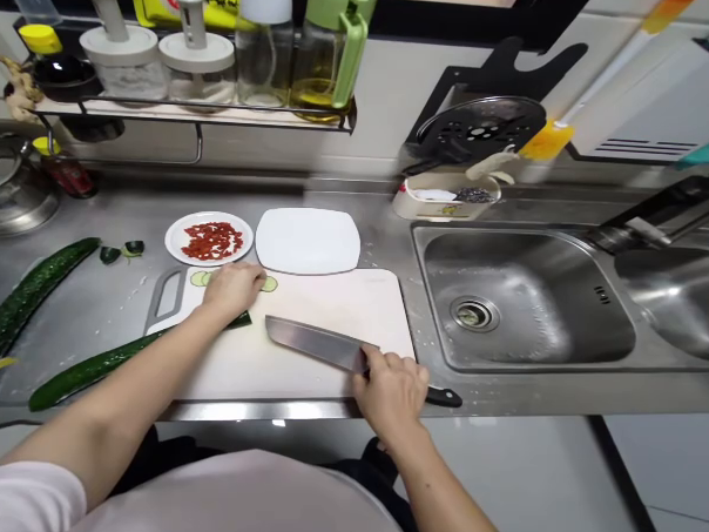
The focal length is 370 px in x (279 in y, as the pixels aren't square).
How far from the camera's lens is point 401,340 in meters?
0.59

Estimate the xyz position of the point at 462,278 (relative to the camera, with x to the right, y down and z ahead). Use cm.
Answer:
(24.4, 3.7, 92.5)

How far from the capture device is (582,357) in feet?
2.79

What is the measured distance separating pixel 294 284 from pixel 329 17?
1.434 ft

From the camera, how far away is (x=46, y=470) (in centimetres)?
21.9

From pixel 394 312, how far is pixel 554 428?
4.029 ft

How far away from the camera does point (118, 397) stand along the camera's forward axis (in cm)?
30.0

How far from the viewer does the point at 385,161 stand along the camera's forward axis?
697mm

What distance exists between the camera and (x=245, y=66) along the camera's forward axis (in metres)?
0.40

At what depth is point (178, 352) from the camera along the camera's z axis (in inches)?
15.00

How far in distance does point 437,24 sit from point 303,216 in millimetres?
426

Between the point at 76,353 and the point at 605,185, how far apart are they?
1060 mm

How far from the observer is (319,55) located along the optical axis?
0.39 m

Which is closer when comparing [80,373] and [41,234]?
[80,373]

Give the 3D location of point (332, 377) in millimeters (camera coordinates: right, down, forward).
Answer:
(-34, 207, 528)

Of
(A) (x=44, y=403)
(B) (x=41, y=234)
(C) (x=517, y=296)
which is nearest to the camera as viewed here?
(A) (x=44, y=403)

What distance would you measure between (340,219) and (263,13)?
393 millimetres

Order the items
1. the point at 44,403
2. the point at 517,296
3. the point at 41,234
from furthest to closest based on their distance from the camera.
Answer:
the point at 517,296, the point at 41,234, the point at 44,403

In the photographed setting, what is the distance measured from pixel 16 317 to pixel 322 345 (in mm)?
436

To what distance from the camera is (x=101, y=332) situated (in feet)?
1.65

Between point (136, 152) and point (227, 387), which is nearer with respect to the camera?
point (227, 387)

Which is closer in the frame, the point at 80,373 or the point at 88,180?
the point at 80,373

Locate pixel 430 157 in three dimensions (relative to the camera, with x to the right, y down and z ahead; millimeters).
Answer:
(117, -232, 620)
